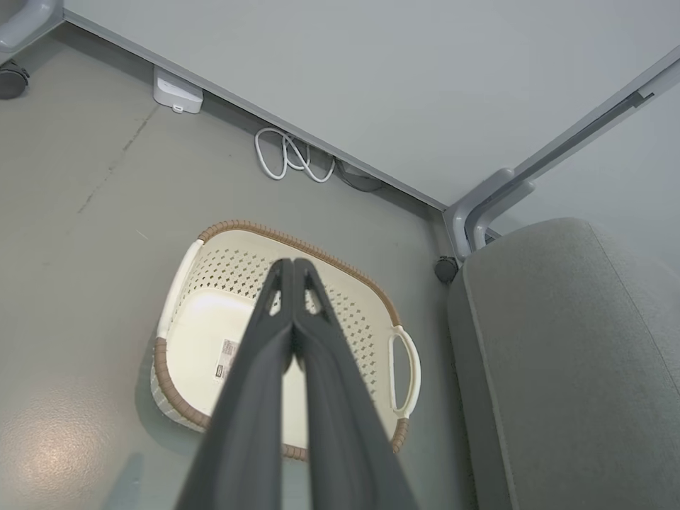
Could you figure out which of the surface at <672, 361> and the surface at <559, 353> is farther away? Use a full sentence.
Between the surface at <672, 361> and the surface at <559, 353>, the object deeper in the scene is the surface at <559, 353>.
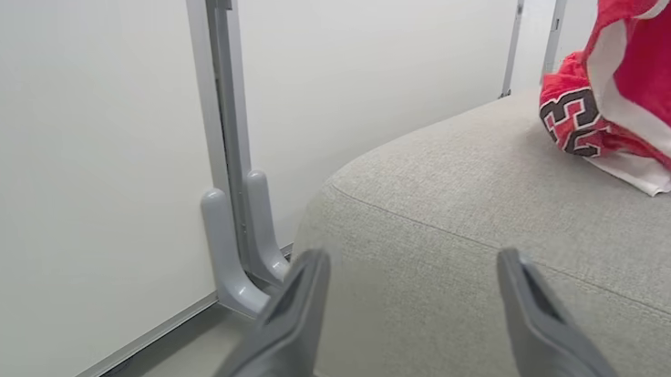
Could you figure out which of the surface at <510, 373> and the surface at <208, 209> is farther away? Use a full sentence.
Between the surface at <510, 373> and the surface at <208, 209>, the object deeper in the scene is the surface at <208, 209>.
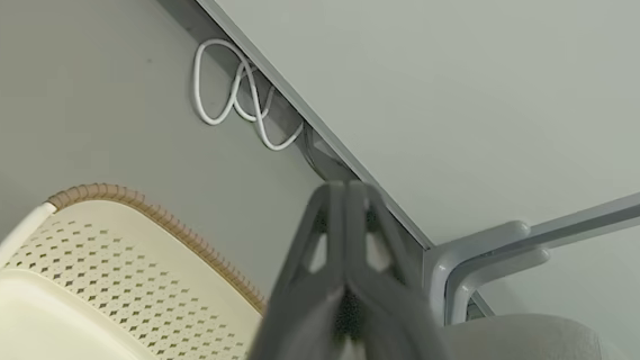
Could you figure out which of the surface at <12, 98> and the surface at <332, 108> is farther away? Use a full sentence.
Between the surface at <12, 98> and the surface at <332, 108>, the object deeper in the scene is the surface at <332, 108>.
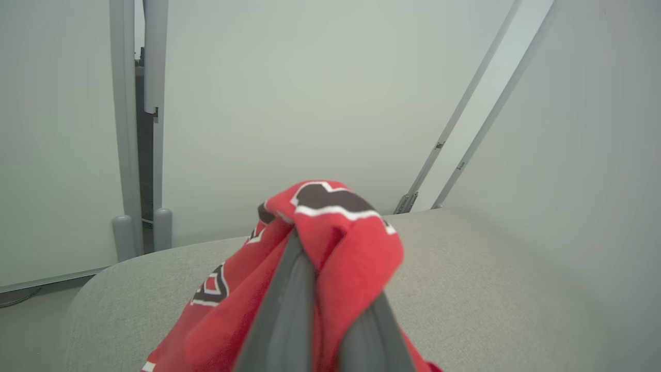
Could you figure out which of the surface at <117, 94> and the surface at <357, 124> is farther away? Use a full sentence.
Between the surface at <117, 94> and the surface at <357, 124>, the object deeper in the scene is the surface at <357, 124>.
